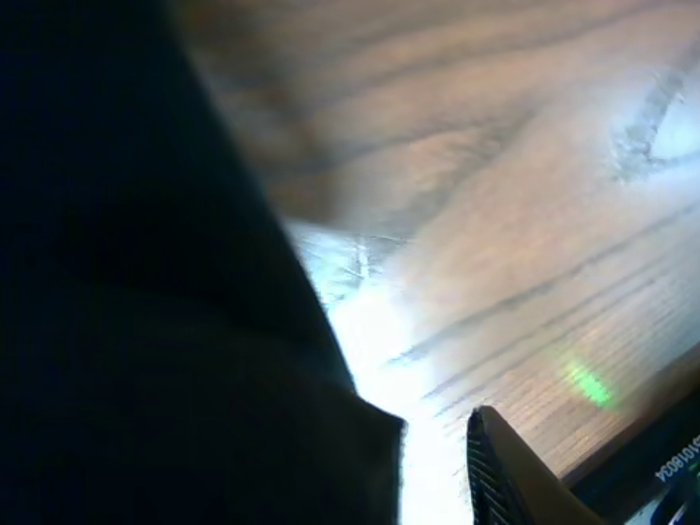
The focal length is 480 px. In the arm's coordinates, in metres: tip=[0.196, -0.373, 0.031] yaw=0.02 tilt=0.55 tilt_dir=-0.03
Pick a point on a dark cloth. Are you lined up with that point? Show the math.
Dark cloth: pixel (75, 199)
Spot straight below the gripper: (336, 330)
Offset right in the picture ~ -0.045 m
Offset up in the picture ~ 0.047 m
Picture right, in the arm's axes = (cos(yaw), sin(yaw)) = (cos(0.02), sin(0.02)) = (1.000, 0.020)
Picture up, in the arm's axes = (-sin(yaw), cos(yaw)) = (-0.020, 1.000)
Move = offset right * picture right + offset up * picture up = -0.045 * (1.000, 0.020) + 0.047 * (-0.020, 1.000) = (-0.046, 0.046) m
Goal = tip + move = (0.196, -0.373) + (-0.046, 0.046) = (0.150, -0.327) m
Length of the move = sqrt((-0.046)**2 + 0.046**2) = 0.065 m
Lined up (within 0.02 m)? 0.065 >= 0.02, so no
